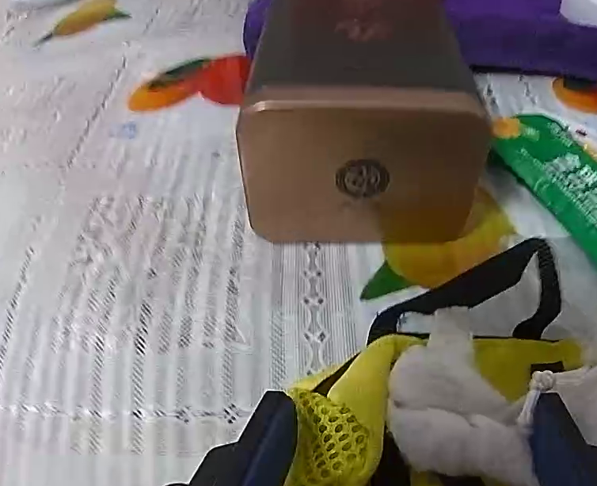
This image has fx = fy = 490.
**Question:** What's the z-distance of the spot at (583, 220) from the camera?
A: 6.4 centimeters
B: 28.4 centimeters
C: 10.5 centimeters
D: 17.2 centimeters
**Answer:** D: 17.2 centimeters

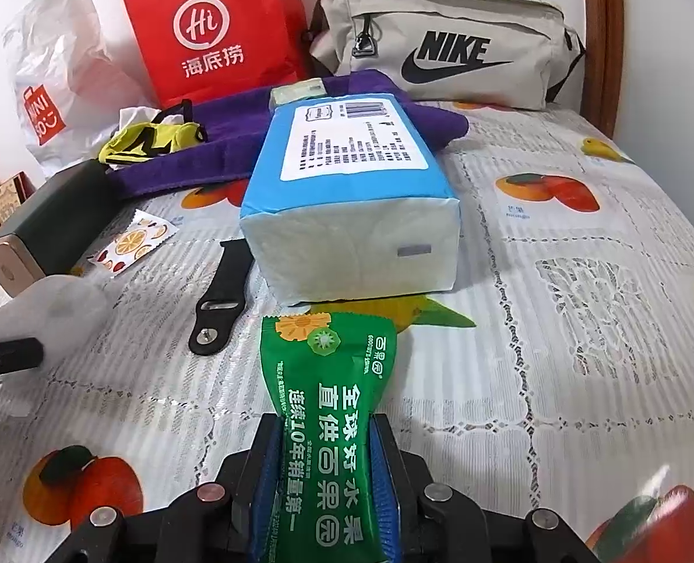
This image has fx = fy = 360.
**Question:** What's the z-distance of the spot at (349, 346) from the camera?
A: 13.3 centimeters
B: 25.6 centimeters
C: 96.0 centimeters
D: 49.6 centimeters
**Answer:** A: 13.3 centimeters

